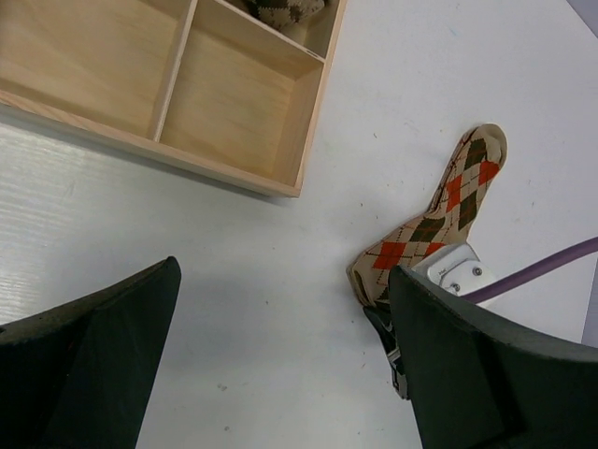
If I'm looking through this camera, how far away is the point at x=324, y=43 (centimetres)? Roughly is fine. 30 centimetres
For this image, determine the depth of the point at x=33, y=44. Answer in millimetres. 236 millimetres
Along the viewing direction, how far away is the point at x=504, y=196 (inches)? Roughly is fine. 21 inches
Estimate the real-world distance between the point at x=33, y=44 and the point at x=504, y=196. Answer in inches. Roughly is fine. 22 inches
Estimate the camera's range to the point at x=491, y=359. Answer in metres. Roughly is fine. 0.07 metres
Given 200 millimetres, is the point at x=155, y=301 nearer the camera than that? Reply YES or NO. YES
